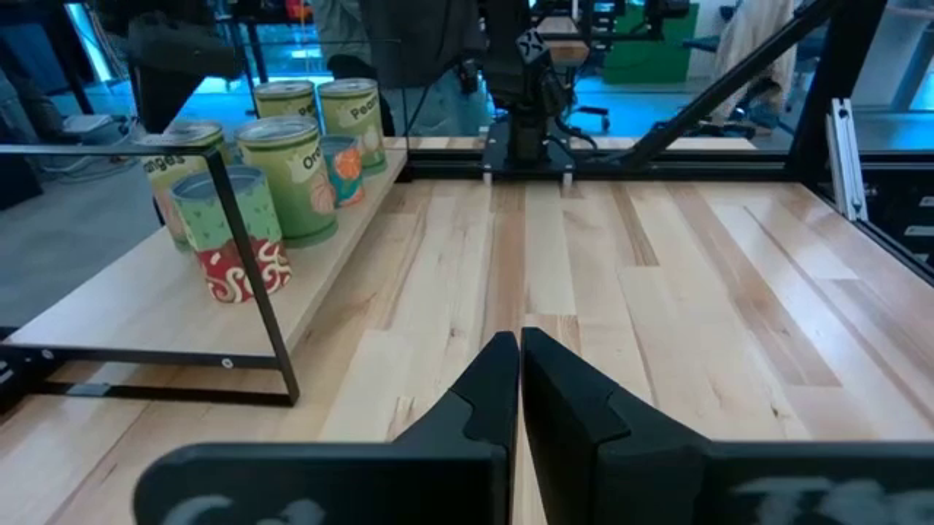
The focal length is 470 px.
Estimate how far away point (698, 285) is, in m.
0.437
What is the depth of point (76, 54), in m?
3.398
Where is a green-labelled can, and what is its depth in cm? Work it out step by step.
Position in the image: (348, 95)
Edge pixels: (327, 130), (380, 124)
Span in the image = √((380 − 327)² + (130 − 124)²) = 53 px
Real span ≈ 6.2 cm
Distance from the camera = focal length × real span / span in the image = 470 × 6.2 / 53 = 55.0 cm
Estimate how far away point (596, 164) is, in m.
0.644
